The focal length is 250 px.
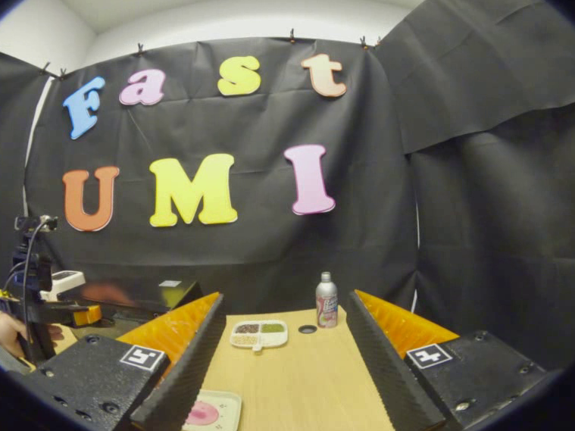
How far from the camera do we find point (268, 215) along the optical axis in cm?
89.0

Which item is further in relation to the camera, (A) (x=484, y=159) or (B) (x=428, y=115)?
(B) (x=428, y=115)

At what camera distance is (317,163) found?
901 millimetres

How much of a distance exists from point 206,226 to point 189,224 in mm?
70

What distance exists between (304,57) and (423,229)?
1.02 metres

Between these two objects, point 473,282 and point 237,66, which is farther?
point 237,66

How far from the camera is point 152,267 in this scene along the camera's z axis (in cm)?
83.1

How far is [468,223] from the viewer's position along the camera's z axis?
0.63 metres

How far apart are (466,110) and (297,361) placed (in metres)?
0.96

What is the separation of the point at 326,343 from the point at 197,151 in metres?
0.87

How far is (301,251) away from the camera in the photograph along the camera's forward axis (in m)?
0.90

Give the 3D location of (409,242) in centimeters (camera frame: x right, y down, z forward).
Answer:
(48.9, 12.6, 88.2)

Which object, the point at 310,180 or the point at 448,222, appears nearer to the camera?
the point at 448,222

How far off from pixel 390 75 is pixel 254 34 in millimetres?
775

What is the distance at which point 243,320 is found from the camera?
72.6 cm

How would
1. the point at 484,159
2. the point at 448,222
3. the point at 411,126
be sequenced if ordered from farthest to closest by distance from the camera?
the point at 411,126 → the point at 448,222 → the point at 484,159

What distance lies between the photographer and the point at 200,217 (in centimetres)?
87.0

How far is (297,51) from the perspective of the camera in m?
0.94

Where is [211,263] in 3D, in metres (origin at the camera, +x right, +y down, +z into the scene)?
(-0.283, 0.207, 0.866)

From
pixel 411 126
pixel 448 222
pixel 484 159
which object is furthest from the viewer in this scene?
pixel 411 126

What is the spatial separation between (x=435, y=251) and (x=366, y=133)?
0.60 metres

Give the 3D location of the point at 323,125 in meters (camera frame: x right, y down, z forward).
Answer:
(0.150, -0.412, 0.912)

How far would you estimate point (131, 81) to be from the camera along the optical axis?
2.654ft
